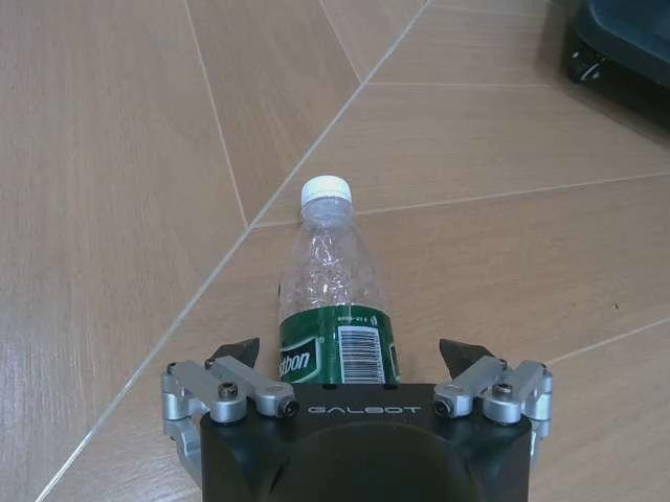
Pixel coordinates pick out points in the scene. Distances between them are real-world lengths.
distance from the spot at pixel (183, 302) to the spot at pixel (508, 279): 23.5cm
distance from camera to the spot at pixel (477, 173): 36.5cm
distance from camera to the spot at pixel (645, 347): 31.7cm
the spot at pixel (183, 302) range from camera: 24.1cm
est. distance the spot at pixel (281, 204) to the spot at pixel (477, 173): 18.6cm
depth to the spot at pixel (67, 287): 22.7cm
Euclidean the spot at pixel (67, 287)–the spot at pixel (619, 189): 48.4cm
